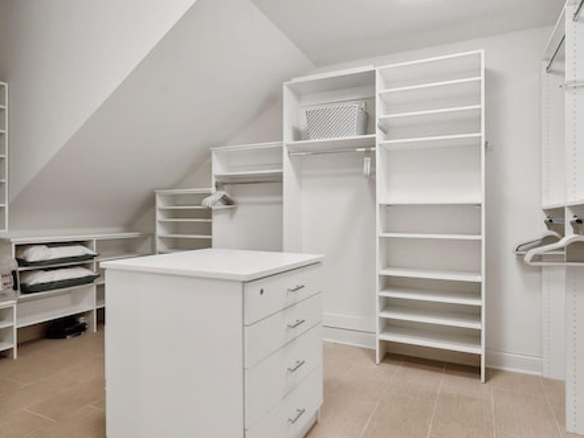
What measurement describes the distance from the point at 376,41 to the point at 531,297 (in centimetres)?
220

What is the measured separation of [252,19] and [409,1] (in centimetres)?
104

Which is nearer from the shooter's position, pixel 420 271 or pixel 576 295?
pixel 576 295

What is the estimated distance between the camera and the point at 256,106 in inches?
141

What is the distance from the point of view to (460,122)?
2919mm

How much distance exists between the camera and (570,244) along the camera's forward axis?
6.62ft

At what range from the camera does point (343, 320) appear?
11.0 ft

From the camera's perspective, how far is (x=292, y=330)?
1710mm

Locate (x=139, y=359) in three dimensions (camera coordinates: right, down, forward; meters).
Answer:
(-0.63, 0.58, 1.55)

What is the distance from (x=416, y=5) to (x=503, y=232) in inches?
66.5

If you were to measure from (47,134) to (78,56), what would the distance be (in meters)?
0.66

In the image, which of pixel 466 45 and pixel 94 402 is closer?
pixel 94 402

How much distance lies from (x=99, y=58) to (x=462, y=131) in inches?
105

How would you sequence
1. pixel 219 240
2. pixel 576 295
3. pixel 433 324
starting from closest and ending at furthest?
pixel 576 295, pixel 433 324, pixel 219 240

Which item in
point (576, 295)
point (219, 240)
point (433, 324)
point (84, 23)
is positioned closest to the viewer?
point (576, 295)

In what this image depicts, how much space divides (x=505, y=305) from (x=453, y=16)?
6.78ft

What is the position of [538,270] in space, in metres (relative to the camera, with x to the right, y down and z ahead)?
(1.72, 0.36, 2.79)

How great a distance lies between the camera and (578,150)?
198 cm

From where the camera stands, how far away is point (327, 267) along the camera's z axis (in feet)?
11.2

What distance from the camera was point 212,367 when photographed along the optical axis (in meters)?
1.41

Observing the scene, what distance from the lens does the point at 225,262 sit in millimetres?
1657

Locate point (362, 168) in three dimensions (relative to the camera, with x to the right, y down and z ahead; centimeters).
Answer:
(59, -43, 326)

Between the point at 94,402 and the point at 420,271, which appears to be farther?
the point at 420,271
